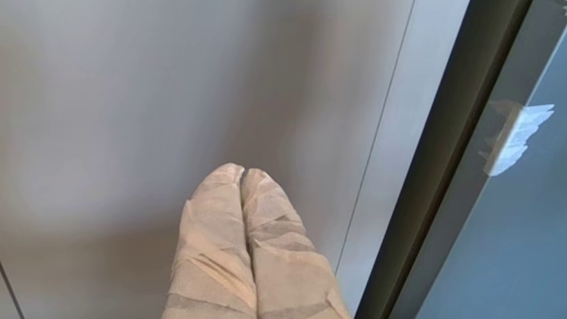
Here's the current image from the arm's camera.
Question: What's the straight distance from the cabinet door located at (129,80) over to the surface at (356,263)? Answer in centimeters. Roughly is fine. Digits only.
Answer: 49

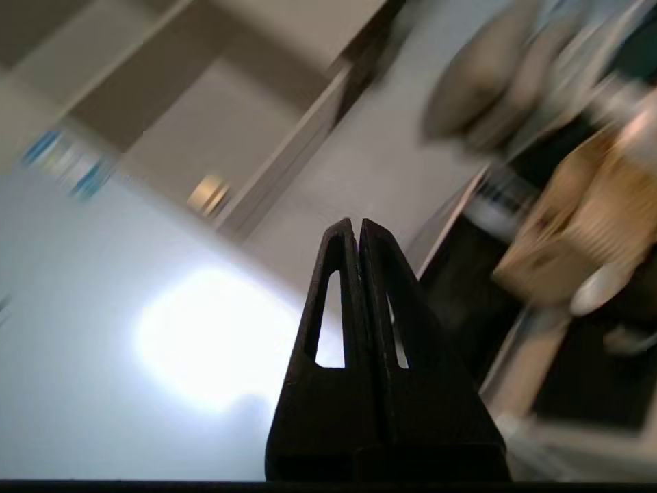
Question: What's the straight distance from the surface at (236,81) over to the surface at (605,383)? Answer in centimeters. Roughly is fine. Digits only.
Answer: 136

